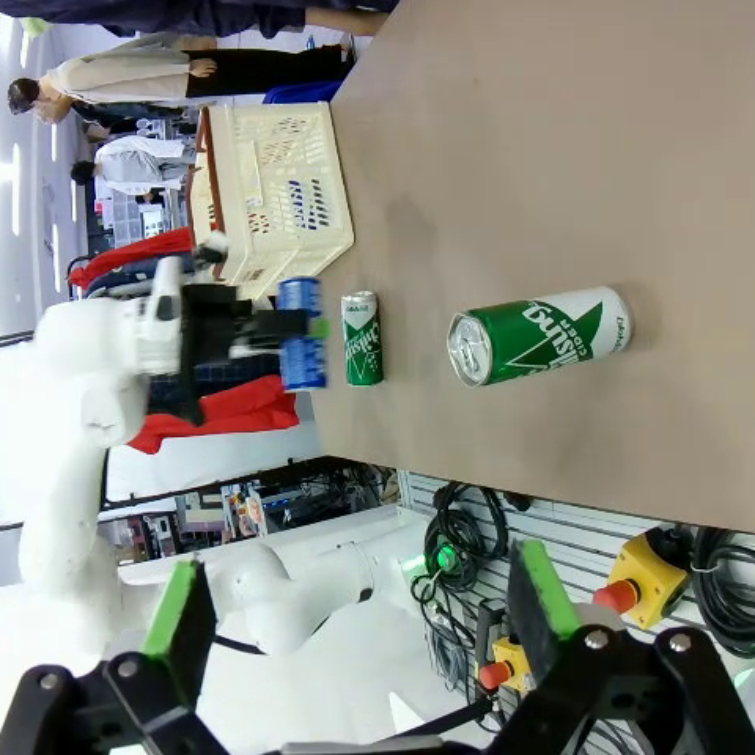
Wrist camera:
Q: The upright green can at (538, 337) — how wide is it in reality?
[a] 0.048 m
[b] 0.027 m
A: a
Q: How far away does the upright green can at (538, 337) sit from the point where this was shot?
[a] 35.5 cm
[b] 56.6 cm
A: a
